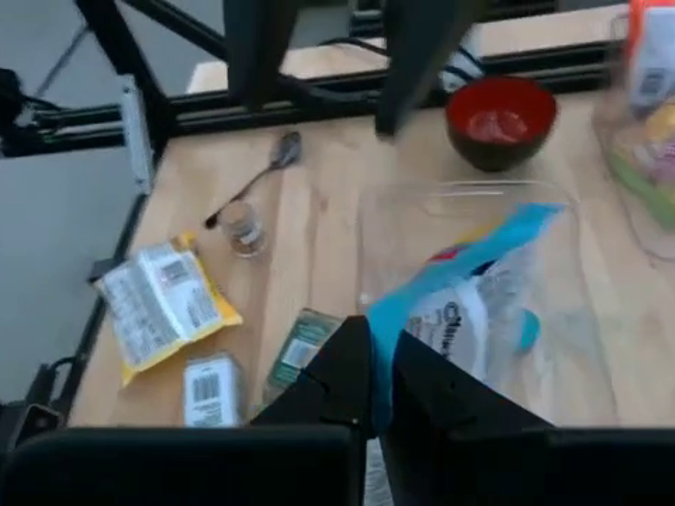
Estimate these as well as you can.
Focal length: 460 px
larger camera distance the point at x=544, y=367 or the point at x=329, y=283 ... point at x=329, y=283
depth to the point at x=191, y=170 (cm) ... 61
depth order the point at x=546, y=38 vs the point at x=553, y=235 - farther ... point at x=546, y=38
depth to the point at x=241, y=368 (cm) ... 42
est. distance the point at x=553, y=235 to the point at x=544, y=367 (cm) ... 14
